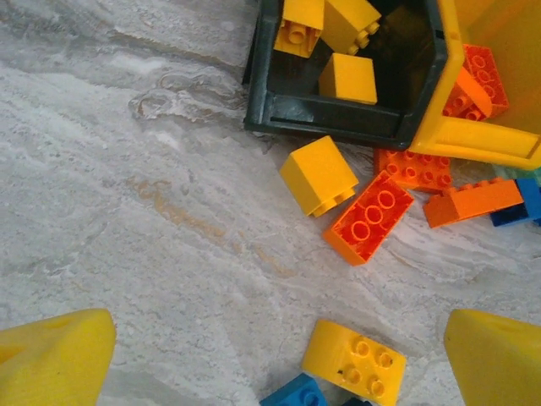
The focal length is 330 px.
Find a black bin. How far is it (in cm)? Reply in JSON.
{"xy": [338, 127], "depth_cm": 22.5}
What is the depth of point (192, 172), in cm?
22.5
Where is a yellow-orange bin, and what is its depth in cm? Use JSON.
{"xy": [494, 139], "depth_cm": 24.8}
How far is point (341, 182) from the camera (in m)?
0.21
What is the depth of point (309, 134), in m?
0.23
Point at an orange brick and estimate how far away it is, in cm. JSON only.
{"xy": [369, 217], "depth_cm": 22.9}
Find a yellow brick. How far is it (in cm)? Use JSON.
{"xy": [355, 359], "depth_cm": 19.4}
